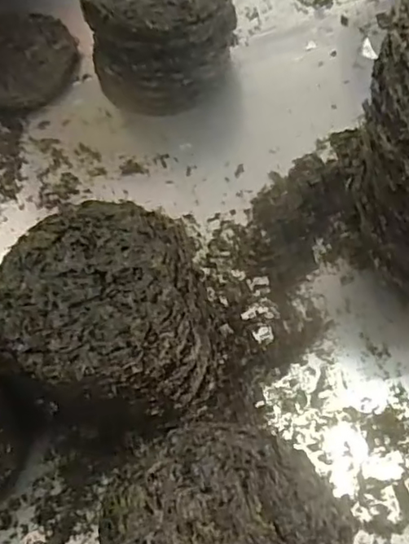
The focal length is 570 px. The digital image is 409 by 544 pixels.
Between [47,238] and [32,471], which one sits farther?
[32,471]

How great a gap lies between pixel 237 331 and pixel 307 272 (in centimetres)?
12.3

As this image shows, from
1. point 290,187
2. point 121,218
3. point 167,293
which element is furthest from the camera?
point 290,187

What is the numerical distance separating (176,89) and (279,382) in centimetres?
44.8

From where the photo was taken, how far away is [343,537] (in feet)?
1.416

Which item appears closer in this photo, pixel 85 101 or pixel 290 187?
pixel 290 187

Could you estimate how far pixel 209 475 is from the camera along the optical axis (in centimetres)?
45.6

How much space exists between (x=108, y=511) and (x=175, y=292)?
19.5 cm

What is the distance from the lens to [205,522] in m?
0.439

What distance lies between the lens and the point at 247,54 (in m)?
0.937

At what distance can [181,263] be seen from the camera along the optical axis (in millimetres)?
544

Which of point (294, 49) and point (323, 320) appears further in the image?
point (294, 49)

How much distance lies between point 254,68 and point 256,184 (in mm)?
227

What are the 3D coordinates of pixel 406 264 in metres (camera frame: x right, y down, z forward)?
(0.226, -0.009, 0.634)

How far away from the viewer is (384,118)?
0.489 metres

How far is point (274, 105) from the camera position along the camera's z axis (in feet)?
2.889

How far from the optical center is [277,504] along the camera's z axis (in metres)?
0.443

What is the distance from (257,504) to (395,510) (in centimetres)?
23.5

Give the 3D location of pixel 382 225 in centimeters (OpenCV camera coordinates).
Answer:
(20.0, -5.1, 64.0)

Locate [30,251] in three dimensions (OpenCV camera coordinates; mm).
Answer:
(-172, -20, 583)

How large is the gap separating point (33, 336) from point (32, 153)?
0.438 metres

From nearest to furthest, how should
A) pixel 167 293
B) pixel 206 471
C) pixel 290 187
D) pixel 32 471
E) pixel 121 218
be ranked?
pixel 206 471, pixel 167 293, pixel 121 218, pixel 32 471, pixel 290 187

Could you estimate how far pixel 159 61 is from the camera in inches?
32.21
